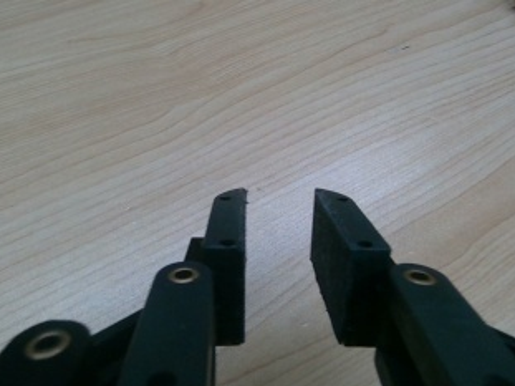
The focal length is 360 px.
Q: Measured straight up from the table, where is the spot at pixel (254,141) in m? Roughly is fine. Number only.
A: 0.00
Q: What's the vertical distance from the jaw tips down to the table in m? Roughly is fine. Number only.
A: 0.04
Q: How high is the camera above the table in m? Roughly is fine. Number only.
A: 0.14
